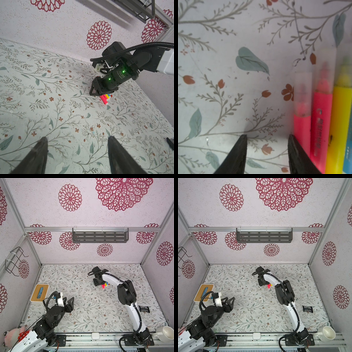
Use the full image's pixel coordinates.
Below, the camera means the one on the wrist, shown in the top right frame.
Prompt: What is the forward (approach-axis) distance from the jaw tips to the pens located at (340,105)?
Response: 0.8 cm

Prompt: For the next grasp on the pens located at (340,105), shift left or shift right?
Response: right

